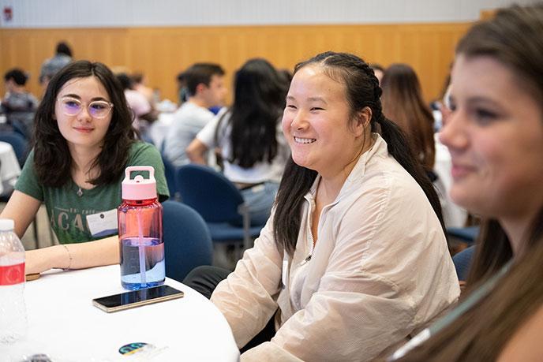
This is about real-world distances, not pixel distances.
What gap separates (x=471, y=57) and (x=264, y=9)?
12414 millimetres

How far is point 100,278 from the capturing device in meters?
2.19

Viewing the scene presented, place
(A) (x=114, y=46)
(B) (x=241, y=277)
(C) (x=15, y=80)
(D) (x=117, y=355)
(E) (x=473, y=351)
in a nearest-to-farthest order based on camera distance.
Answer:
(E) (x=473, y=351)
(D) (x=117, y=355)
(B) (x=241, y=277)
(C) (x=15, y=80)
(A) (x=114, y=46)

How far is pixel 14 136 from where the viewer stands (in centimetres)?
613

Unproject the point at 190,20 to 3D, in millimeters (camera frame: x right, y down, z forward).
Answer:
(-1578, -3140, 13055)

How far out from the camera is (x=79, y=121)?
2.70 meters

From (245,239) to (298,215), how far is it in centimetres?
196

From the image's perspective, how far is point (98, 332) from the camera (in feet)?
5.58

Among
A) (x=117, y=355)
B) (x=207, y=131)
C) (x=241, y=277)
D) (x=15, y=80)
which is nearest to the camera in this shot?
(x=117, y=355)

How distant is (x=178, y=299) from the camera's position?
1.94 metres

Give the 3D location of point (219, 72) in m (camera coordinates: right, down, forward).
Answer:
(-0.50, -1.05, 6.43)

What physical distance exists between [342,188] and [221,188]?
6.98 feet

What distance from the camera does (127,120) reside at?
282 cm

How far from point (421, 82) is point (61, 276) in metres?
12.2

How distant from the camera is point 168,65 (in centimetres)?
1328

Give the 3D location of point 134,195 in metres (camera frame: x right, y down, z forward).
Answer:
(-0.42, 0.04, 2.07)

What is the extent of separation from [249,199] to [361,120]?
7.91ft

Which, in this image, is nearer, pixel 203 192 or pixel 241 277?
pixel 241 277

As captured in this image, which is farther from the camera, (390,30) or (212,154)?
(390,30)

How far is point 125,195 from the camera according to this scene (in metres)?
2.08

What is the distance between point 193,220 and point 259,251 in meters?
0.46

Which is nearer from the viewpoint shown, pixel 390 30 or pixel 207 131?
pixel 207 131

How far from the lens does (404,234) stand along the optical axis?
193cm
